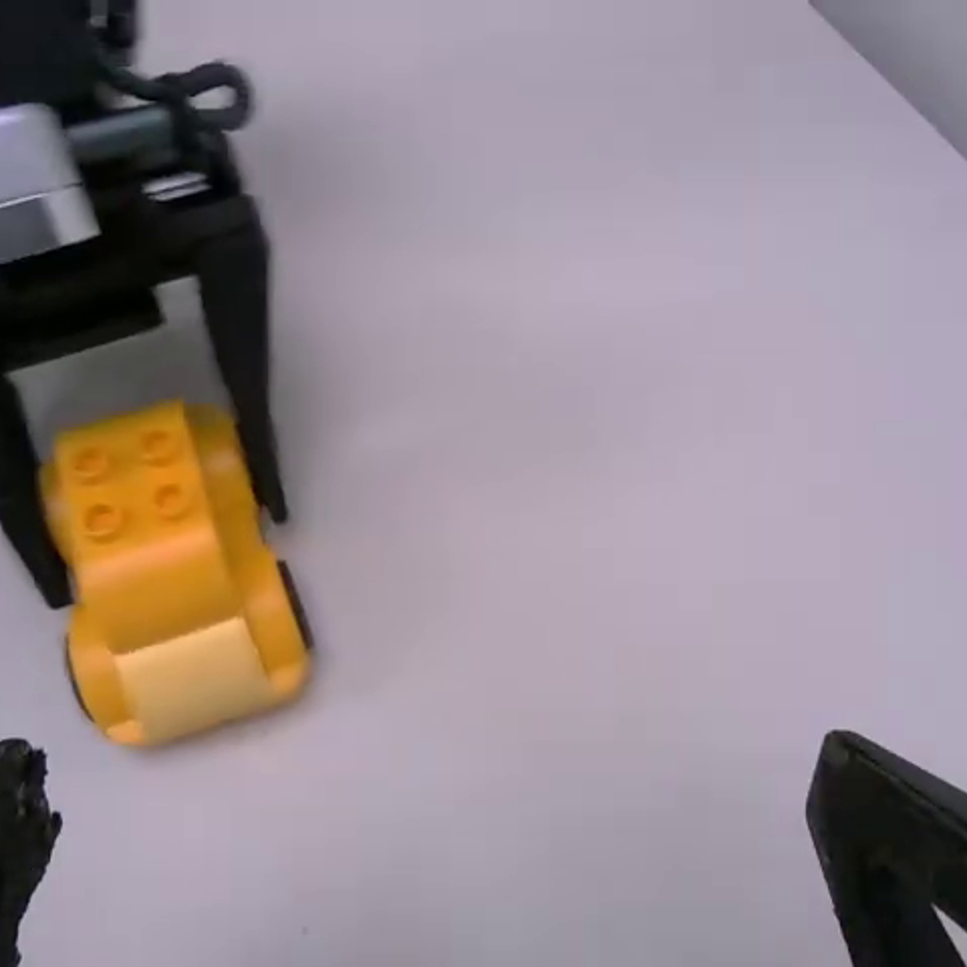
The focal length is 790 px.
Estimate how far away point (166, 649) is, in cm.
19.2
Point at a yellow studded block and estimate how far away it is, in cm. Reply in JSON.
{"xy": [186, 643], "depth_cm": 19.3}
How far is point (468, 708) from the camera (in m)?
0.224
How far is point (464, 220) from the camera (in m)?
0.317
